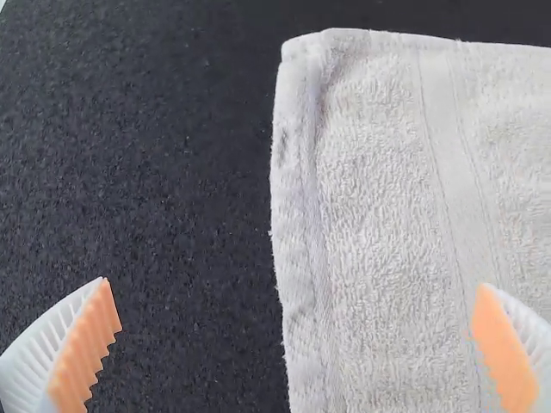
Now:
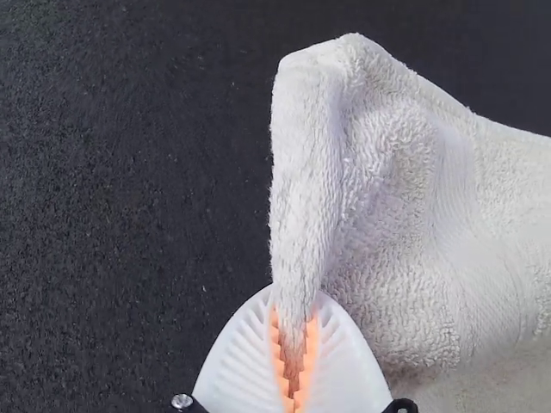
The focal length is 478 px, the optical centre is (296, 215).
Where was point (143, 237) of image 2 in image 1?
[226, 315]
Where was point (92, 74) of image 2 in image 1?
[173, 133]
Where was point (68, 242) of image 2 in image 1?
[145, 312]
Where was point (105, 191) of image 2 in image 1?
[186, 263]
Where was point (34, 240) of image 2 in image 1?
hidden
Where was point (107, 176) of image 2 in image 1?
[189, 248]
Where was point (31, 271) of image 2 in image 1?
hidden
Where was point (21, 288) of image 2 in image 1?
hidden
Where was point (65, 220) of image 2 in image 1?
[142, 290]
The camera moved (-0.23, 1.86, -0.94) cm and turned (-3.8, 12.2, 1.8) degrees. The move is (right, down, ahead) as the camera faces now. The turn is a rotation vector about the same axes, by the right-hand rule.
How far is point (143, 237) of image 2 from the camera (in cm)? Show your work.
In image 1: (226, 315)
Lens distortion: too large to triangulate
Depth by eye: about 17.4 cm
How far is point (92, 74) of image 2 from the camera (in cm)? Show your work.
In image 1: (173, 133)
Lens distortion: too large to triangulate
Depth by eye: about 19.0 cm
